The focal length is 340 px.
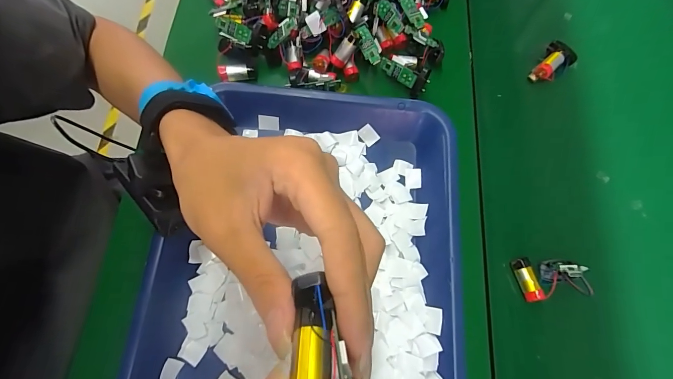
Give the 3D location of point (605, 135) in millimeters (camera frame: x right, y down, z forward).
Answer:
(503, -100, 632)

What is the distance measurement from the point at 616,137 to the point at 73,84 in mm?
810

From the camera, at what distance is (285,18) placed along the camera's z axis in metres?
0.35

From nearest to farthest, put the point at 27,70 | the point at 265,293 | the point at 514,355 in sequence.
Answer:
the point at 265,293
the point at 27,70
the point at 514,355

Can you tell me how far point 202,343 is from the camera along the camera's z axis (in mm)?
278

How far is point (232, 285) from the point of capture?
0.959 ft

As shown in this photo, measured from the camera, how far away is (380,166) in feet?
1.11

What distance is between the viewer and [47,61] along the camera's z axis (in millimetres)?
242

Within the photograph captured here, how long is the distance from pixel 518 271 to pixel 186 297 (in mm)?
293

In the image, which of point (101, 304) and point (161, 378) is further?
point (101, 304)

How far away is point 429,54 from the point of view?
374 mm

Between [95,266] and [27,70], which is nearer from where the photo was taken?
[27,70]

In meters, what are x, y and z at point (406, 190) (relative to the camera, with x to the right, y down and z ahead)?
(0.068, 0.001, 0.329)

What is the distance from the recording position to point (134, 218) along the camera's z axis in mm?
344

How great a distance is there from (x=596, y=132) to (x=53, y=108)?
80.6cm

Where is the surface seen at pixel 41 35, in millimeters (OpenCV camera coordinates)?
(-209, -109, 240)

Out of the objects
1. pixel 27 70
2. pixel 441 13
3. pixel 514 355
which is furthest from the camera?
pixel 441 13

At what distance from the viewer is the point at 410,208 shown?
1.051 feet

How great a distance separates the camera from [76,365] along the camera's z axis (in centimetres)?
29.1

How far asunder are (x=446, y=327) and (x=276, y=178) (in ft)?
0.66

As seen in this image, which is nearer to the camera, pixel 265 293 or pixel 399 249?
pixel 265 293

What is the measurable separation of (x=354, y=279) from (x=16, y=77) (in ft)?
0.90

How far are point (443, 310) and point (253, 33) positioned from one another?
31.7 centimetres
